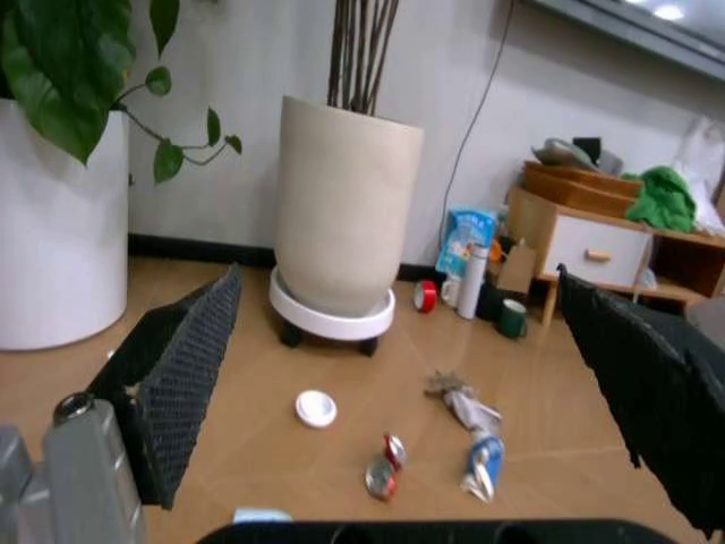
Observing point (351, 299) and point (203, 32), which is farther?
point (203, 32)

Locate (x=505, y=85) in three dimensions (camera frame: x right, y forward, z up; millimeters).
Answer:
(623, 1527, 598)

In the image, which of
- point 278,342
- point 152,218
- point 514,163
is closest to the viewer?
point 278,342

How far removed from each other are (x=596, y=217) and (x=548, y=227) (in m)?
0.201

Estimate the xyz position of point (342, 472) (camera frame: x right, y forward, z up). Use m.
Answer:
(-0.031, 0.737, -0.299)

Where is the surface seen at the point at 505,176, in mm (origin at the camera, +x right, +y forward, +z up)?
(665, 1633, 332)

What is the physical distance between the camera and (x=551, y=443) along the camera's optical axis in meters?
0.944

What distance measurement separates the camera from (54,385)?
76.3cm

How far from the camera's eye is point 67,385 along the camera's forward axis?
2.535 ft

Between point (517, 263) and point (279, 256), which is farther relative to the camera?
point (517, 263)

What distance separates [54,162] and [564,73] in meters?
1.822

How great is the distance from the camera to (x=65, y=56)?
65.4cm

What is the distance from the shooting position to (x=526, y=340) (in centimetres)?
140.0

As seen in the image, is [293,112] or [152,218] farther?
[152,218]

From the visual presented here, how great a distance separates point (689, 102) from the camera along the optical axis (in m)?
1.809

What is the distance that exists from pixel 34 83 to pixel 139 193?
64.2cm

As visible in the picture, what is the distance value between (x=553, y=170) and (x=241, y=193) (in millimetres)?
1234

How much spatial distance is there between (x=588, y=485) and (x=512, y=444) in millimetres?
176

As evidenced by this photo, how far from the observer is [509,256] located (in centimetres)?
141.5

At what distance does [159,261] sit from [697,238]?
2.180 m

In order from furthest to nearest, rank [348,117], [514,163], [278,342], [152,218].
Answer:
[514,163] → [152,218] → [278,342] → [348,117]

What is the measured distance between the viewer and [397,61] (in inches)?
54.56

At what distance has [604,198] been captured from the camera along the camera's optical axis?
142.2cm
